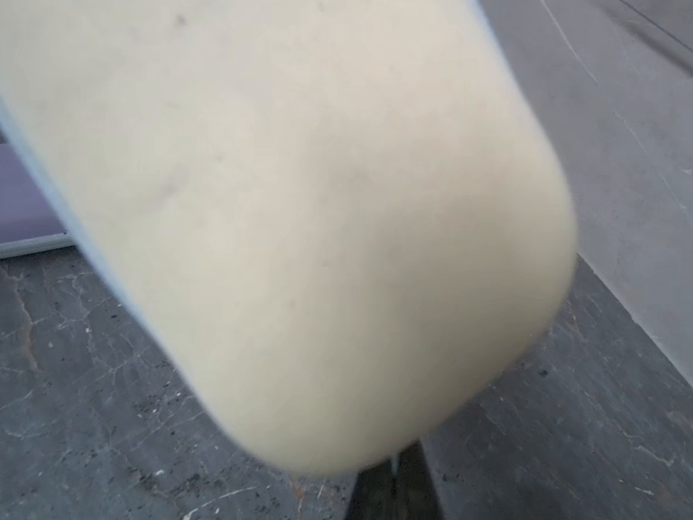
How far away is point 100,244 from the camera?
0.065m

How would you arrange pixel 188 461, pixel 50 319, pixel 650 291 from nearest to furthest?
pixel 188 461, pixel 50 319, pixel 650 291

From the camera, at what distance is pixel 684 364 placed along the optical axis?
399 mm

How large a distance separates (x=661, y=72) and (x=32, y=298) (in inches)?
22.83

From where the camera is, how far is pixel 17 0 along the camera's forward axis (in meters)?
0.065

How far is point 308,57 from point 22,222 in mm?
294

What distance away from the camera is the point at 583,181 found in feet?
1.492

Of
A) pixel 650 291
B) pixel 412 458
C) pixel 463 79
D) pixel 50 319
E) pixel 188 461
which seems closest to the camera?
pixel 463 79

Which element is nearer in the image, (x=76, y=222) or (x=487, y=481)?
(x=76, y=222)

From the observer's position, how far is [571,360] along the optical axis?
1.200ft

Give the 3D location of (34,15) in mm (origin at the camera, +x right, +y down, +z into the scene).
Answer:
(-47, -35, 64)

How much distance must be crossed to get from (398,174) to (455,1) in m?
0.030

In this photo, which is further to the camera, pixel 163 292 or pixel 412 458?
pixel 412 458

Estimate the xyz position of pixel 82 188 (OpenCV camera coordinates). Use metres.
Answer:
(-0.039, -0.010, 0.065)

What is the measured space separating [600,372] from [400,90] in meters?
0.415

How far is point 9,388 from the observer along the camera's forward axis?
10.17 inches

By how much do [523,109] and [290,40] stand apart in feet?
0.124

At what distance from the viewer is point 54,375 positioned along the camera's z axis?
10.49 inches

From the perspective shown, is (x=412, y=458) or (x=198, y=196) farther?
(x=412, y=458)

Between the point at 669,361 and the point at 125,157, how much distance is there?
20.85 inches

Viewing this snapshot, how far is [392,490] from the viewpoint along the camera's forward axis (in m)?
0.075

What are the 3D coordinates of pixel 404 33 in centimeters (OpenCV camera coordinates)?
(0.9, -3.3, 5.7)

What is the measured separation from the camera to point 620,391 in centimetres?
35.9
